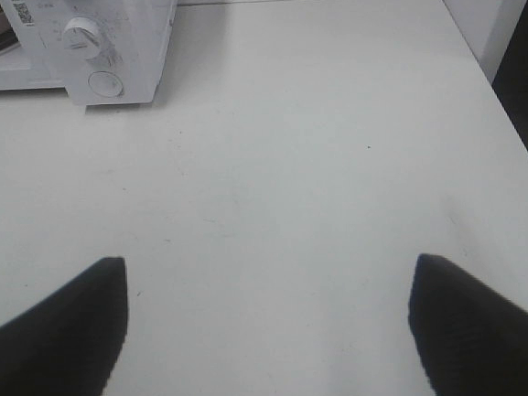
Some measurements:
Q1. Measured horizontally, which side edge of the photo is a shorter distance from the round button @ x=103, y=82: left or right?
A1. left

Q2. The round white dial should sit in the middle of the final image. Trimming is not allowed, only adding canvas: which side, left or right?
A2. left

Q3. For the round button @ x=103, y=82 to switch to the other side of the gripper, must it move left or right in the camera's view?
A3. right

